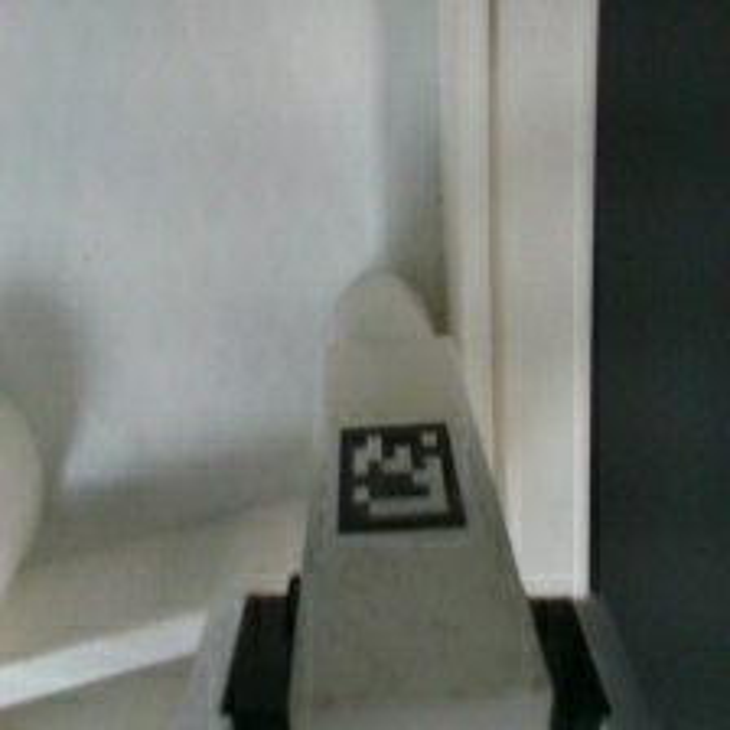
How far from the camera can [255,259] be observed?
0.140m

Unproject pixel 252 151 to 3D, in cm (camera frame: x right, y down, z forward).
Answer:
(-3.1, -3.0, 13.4)

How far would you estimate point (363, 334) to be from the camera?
13.8 centimetres

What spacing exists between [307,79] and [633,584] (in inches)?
5.52

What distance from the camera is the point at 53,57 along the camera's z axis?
12.6 cm

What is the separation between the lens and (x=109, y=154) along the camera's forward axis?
5.17 inches

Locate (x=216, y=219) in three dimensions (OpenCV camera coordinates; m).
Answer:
(-0.041, -0.021, 0.137)

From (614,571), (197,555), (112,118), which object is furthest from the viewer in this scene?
(614,571)

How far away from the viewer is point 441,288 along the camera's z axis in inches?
5.73

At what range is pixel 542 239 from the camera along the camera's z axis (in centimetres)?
11.8

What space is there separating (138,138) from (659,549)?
0.570 feet

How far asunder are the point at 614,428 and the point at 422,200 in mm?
75

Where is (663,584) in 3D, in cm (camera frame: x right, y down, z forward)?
(9.9, 4.3, 17.5)

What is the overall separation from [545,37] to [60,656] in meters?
0.149

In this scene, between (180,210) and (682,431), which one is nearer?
(180,210)

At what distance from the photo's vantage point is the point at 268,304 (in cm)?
14.3

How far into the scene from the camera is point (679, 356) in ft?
0.517

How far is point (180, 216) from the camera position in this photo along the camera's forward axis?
136mm

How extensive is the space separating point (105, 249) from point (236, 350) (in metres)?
0.036

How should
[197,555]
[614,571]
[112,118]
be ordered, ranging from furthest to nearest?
[614,571] → [197,555] → [112,118]

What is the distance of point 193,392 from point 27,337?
0.144 ft

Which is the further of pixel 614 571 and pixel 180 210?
pixel 614 571

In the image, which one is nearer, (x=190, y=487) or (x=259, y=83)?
(x=259, y=83)
